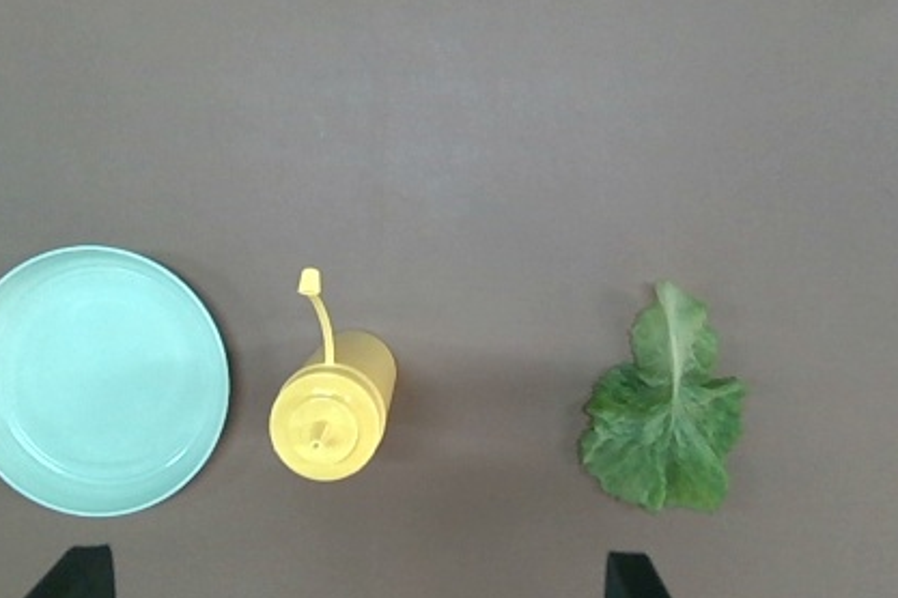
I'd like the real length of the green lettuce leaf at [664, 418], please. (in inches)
I'd put the green lettuce leaf at [664, 418] at 6.3 inches.
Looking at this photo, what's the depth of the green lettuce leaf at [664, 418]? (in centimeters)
Approximately 60.5 centimeters.
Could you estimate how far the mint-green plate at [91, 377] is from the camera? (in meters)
0.617 meters from the camera.
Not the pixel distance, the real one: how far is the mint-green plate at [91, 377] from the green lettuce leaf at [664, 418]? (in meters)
approx 0.422 meters
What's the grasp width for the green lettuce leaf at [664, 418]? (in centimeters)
Looks like 11.0 centimeters.
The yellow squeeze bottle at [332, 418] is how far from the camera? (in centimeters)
It's roughly 44.8 centimeters from the lens.
